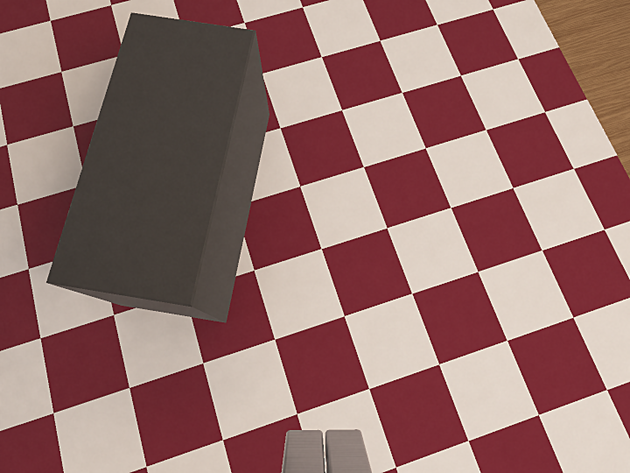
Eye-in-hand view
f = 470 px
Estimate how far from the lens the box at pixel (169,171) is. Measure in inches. ~7.2 in
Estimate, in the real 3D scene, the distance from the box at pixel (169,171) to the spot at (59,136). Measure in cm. ~12.5 cm
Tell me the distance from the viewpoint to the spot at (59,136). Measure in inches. ~10.5 in
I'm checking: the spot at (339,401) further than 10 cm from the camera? yes
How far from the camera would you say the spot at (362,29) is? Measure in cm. ~28.8 cm
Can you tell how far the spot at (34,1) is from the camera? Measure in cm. ~29.1 cm
